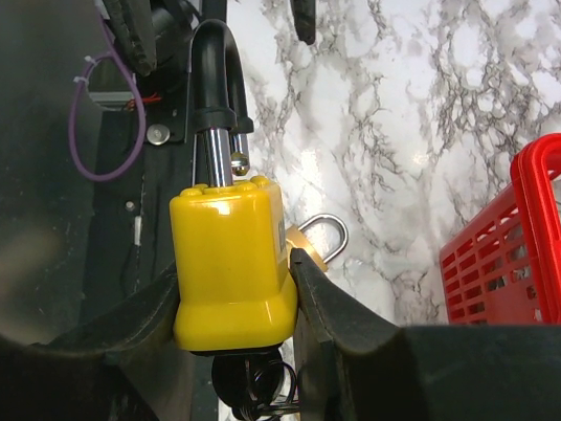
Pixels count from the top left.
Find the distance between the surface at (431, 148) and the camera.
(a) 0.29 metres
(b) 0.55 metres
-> b
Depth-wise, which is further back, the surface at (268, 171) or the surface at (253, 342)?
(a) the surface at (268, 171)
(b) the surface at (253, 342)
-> a
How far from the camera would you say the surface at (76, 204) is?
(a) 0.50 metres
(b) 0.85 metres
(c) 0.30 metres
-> a
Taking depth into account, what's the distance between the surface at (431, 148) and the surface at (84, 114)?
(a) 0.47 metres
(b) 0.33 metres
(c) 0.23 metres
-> a
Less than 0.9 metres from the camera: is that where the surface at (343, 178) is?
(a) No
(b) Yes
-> b
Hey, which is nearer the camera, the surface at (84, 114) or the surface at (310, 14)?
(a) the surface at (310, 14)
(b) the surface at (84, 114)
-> a
